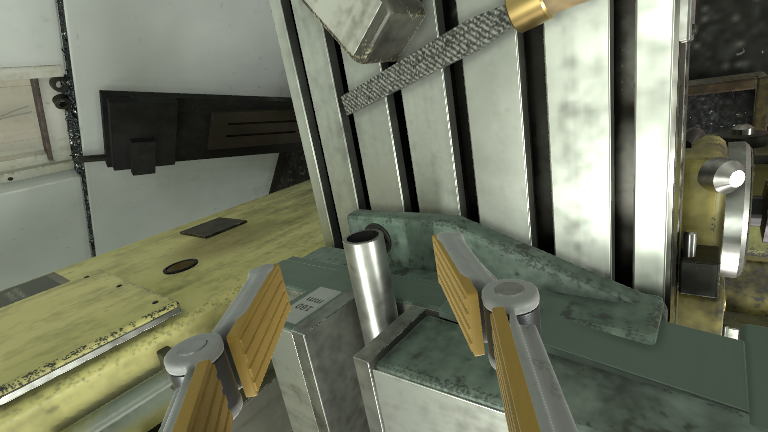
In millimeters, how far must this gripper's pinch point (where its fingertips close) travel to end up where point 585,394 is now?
127

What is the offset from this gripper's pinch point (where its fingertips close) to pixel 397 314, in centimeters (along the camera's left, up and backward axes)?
(-2.0, -4.1, -12.6)

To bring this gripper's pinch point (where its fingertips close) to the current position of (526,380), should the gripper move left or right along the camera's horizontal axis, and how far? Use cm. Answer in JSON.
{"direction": "right", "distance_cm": 4.1}

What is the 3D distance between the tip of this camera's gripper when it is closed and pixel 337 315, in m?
0.137

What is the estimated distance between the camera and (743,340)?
0.723 ft

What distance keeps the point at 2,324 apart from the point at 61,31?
87.9 cm

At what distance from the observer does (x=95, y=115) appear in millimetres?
1228

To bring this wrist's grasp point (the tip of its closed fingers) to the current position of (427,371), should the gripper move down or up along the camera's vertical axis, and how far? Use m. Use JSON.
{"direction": "down", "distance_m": 0.057}

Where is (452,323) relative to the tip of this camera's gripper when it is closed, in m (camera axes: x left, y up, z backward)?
(-0.056, -0.041, -0.100)

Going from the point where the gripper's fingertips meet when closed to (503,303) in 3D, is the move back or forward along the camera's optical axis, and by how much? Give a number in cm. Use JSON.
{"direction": "back", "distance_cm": 5.3}

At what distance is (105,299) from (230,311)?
1.769ft

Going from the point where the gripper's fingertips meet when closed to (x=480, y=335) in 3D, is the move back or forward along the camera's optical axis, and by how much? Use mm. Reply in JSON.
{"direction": "back", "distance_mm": 38}

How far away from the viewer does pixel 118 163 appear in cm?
132.0

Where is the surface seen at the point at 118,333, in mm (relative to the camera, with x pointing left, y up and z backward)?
(305, -135, -462)

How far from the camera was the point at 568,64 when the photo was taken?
0.247m

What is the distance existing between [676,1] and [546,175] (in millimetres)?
128

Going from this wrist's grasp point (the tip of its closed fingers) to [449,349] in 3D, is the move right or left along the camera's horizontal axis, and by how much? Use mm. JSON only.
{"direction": "right", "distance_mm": 50}

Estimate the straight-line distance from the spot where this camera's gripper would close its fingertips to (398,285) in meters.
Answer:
0.156

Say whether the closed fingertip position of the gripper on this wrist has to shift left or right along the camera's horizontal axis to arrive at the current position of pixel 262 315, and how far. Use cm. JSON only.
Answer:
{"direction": "left", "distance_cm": 3.6}

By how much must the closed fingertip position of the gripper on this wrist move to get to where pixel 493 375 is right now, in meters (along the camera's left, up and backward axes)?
(-0.070, -0.056, -0.049)
